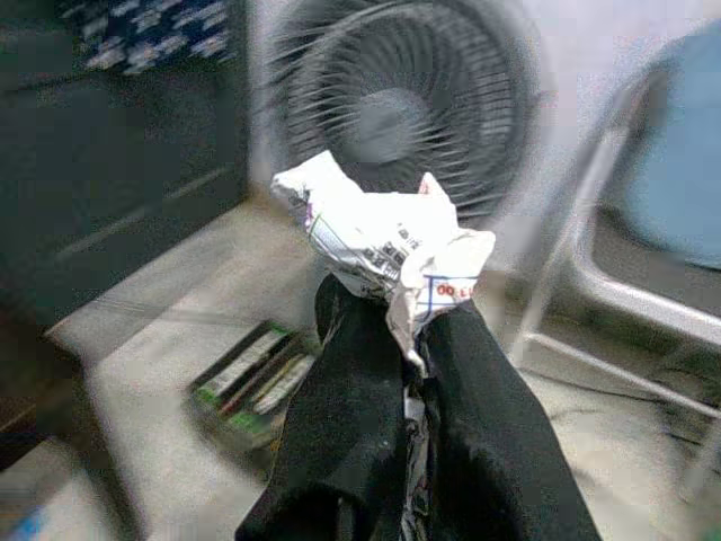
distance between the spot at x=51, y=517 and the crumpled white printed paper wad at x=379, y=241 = 92.1 cm
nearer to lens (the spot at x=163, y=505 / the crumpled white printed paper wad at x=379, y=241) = The crumpled white printed paper wad at x=379, y=241
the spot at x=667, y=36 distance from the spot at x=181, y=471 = 122.9 cm
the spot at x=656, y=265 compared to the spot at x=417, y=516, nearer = The spot at x=417, y=516
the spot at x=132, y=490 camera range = 67.4 cm
